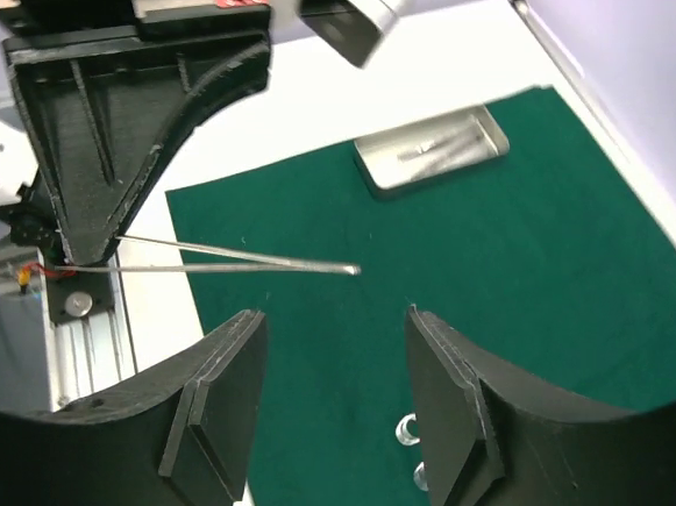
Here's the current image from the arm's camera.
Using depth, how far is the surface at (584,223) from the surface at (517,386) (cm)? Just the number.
60.5
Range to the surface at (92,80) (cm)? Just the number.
18.4
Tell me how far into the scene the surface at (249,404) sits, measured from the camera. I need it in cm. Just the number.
12.5
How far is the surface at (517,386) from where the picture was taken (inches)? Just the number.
3.2
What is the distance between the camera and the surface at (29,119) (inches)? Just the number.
6.9
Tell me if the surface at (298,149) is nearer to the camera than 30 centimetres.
No.
